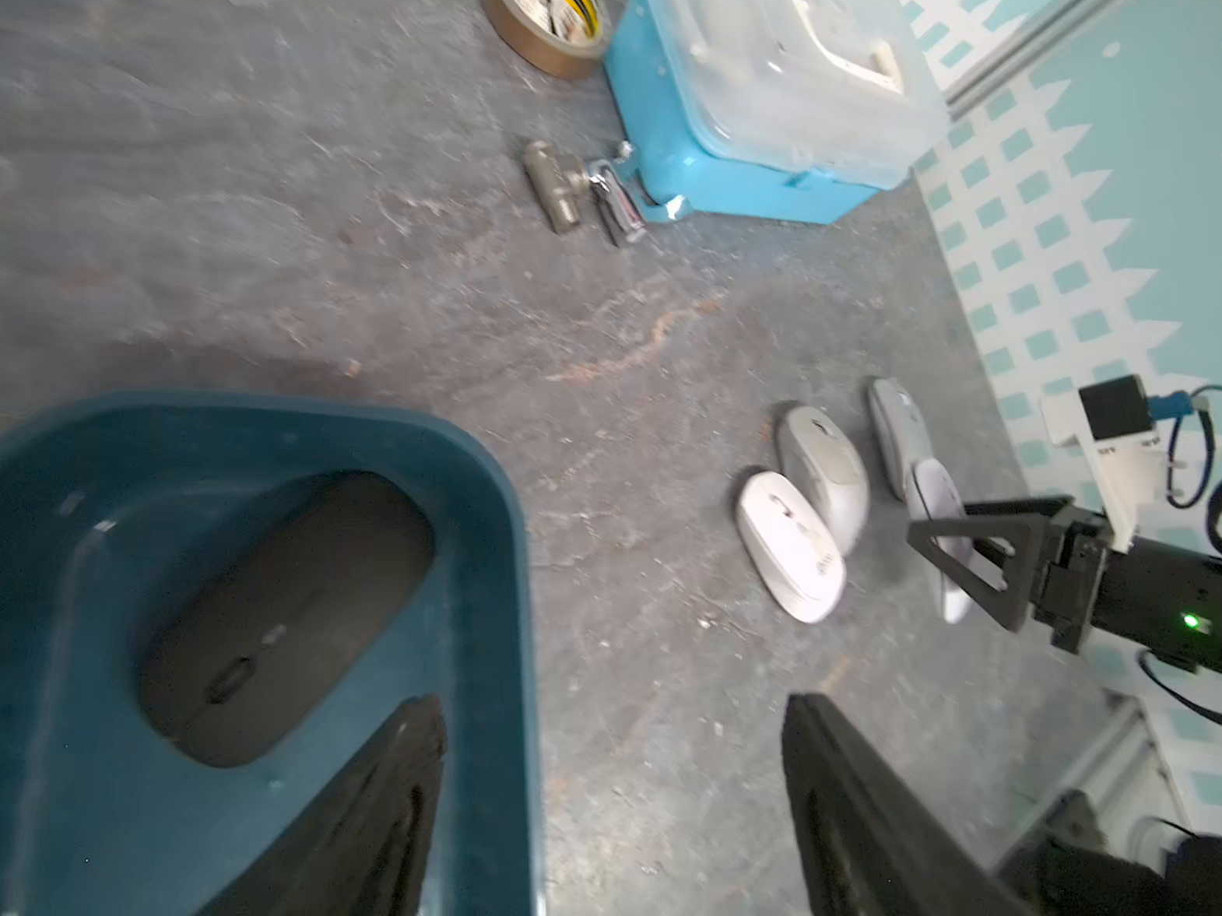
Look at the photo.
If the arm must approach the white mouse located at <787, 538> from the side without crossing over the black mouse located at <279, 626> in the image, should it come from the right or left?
right
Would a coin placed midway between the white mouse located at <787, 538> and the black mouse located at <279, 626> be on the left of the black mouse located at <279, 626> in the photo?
no
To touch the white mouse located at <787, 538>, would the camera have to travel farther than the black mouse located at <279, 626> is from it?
yes
